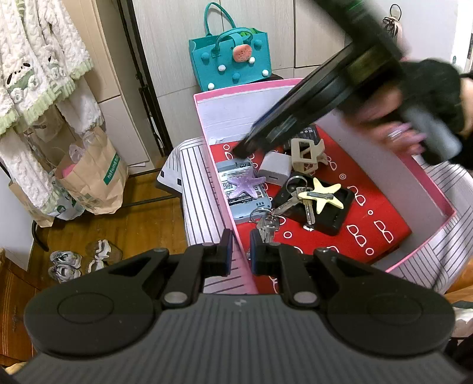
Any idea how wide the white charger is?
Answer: 4.2 cm
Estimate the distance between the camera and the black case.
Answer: 23.6 cm
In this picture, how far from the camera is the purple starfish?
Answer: 29.4 cm
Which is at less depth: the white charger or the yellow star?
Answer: the yellow star
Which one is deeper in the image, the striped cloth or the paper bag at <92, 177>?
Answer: the paper bag
